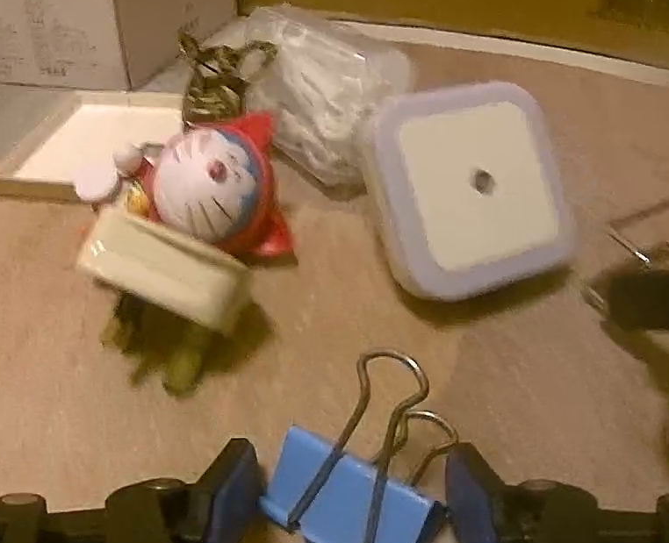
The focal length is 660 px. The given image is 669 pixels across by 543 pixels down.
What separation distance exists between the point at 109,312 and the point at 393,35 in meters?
0.27

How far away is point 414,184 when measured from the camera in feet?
0.63

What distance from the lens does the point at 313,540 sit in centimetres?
14.6

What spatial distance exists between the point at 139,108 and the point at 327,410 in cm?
20.8

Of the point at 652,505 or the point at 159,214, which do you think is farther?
the point at 159,214

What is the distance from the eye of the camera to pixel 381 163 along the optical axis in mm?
191

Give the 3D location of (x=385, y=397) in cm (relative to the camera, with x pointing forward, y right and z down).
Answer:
(18.3, 1.4, 3.6)

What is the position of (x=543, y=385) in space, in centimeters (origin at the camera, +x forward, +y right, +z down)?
(18.5, 6.2, 3.4)

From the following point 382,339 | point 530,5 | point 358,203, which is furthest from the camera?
point 530,5

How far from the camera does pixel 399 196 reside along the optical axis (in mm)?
192

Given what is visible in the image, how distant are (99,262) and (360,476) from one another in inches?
3.43

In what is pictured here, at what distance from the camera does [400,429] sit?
0.572 ft

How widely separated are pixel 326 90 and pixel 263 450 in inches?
5.60

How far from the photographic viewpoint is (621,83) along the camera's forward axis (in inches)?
13.78

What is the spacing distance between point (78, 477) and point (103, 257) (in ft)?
0.20

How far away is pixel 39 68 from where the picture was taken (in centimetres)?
34.3

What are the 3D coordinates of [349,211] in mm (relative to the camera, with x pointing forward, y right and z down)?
(250, 6, -23)

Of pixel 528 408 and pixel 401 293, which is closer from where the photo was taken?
pixel 528 408

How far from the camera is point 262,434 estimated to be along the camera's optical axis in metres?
0.17

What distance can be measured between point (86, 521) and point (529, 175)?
167mm

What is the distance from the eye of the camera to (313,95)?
0.25m

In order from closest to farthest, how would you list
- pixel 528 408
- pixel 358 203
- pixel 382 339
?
pixel 528 408 < pixel 382 339 < pixel 358 203
